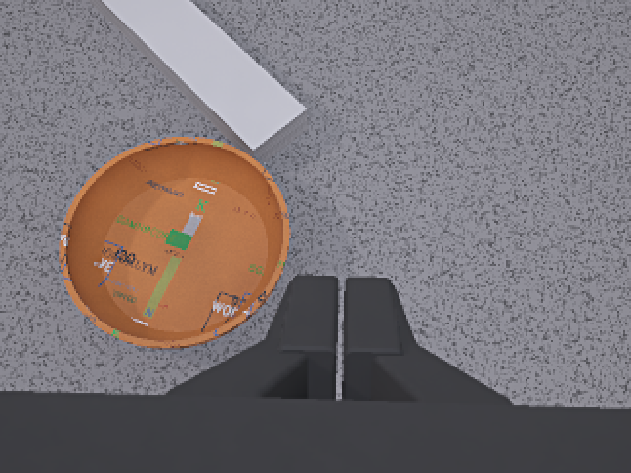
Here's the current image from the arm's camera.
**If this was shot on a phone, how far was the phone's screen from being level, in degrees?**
22

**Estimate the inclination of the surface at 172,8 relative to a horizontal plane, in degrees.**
0

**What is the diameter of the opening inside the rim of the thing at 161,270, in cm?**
8

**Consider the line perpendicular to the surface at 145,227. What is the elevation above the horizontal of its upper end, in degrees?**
90

